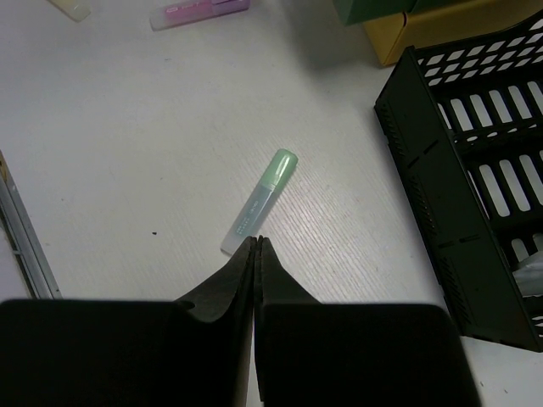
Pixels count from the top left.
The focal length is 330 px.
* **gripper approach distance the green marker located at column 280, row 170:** 16.0 cm
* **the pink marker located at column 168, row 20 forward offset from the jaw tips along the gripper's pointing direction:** 33.5 cm
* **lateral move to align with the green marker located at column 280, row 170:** 1.4 cm right
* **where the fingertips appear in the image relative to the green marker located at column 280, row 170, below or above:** below
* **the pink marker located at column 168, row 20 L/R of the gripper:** left
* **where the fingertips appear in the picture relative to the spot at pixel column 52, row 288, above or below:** above
